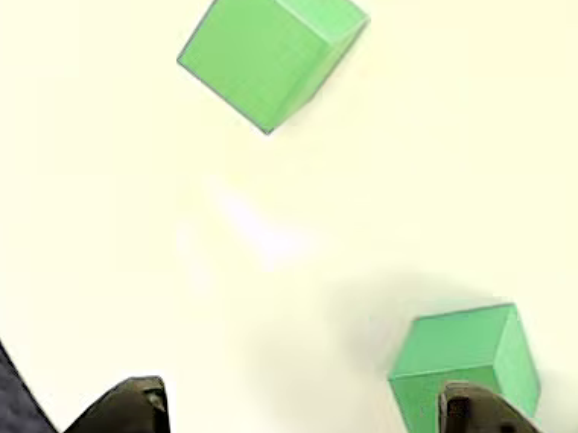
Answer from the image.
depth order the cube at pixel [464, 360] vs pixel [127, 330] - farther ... Pixel [127, 330].
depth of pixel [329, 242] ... 18 centimeters.
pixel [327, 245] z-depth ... 18 centimeters.
